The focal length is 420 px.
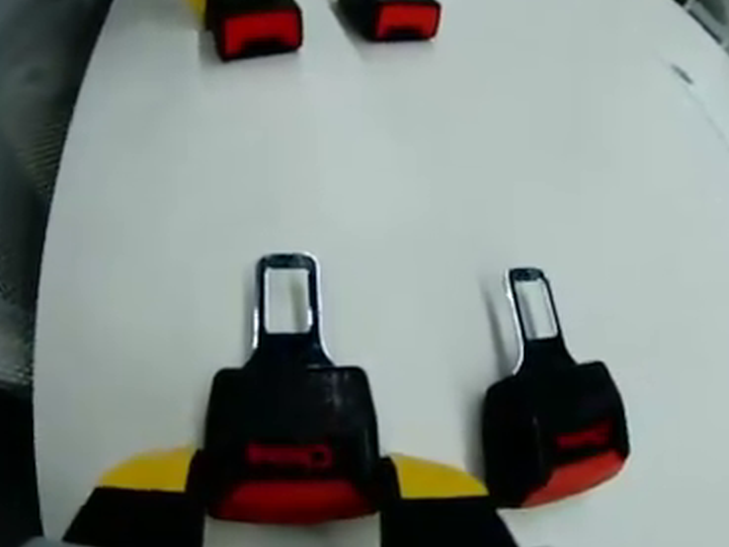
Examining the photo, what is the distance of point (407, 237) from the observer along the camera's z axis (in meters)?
0.17

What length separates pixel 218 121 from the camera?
18.2 cm

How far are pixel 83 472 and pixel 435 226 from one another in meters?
0.16

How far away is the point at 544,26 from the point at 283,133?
28.5 centimetres

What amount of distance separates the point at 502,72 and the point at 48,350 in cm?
29.3

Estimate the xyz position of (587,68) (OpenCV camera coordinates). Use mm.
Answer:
(196, -165, 283)

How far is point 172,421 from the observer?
120mm

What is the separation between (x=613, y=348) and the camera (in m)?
0.16

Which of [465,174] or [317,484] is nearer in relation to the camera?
[317,484]

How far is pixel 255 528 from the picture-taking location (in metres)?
0.11

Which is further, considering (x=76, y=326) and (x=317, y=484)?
(x=76, y=326)

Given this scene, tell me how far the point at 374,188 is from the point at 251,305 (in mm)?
73

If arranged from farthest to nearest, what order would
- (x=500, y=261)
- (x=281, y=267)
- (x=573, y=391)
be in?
(x=500, y=261) > (x=281, y=267) > (x=573, y=391)

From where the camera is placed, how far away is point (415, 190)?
181 millimetres

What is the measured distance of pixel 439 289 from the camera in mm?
160

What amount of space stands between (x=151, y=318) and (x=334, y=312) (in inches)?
2.61

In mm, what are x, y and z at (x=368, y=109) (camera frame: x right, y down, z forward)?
(5, -82, 201)

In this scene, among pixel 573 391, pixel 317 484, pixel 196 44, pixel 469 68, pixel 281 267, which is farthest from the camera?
pixel 469 68

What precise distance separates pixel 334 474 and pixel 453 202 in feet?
0.41

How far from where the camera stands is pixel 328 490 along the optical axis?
102mm

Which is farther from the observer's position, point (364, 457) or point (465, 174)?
point (465, 174)

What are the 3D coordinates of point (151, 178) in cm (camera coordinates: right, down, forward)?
(-9.1, -4.2, 16.1)

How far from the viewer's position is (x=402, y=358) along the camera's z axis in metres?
0.14
